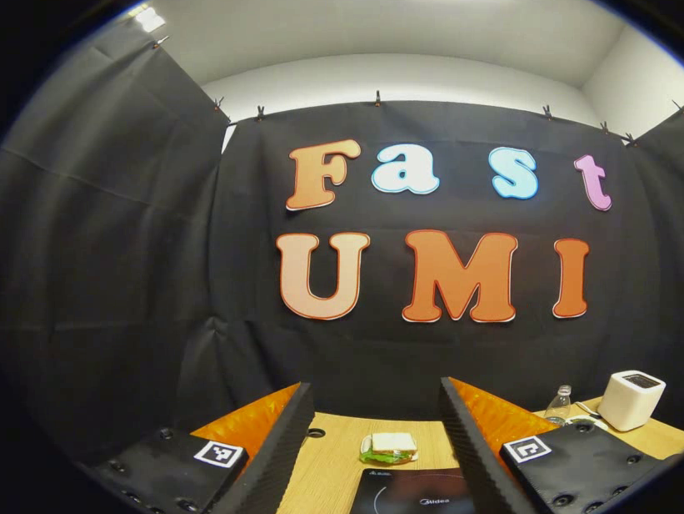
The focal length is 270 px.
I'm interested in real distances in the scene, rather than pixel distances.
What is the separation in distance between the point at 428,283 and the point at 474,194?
37.3 centimetres

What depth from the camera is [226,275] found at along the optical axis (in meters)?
0.912

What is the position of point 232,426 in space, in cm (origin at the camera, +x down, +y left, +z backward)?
(8.1, 5.0, -8.5)

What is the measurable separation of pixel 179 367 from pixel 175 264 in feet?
1.198

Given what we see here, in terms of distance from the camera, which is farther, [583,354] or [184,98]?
[184,98]

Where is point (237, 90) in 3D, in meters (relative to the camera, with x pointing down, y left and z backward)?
(-1.283, 0.751, -1.377)

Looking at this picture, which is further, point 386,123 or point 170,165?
point 386,123

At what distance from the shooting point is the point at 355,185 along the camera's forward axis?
89.6cm

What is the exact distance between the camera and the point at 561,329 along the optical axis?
2.010 ft

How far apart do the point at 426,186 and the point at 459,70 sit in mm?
1041

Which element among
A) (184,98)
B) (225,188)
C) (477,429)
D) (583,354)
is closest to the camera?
(477,429)

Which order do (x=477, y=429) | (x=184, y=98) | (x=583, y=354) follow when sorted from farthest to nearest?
(x=184, y=98), (x=583, y=354), (x=477, y=429)

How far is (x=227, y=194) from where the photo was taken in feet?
3.249

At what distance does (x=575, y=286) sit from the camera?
2.051 feet

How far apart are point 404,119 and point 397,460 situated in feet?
4.083

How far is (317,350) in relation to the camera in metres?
0.809

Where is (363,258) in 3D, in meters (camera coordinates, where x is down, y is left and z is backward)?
(0.004, -0.067, -0.824)

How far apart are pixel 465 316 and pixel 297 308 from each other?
1.745 ft

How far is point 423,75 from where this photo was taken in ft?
3.571

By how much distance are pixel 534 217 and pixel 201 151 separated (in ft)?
4.089

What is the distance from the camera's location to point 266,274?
0.917 m

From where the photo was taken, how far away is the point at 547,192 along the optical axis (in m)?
0.706

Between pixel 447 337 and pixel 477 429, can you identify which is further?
pixel 447 337
